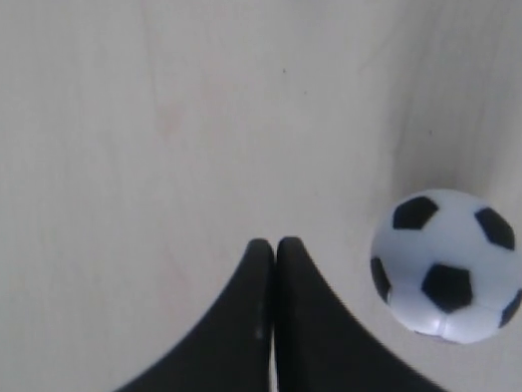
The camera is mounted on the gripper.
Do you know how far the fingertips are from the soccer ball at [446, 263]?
approx 40 millimeters
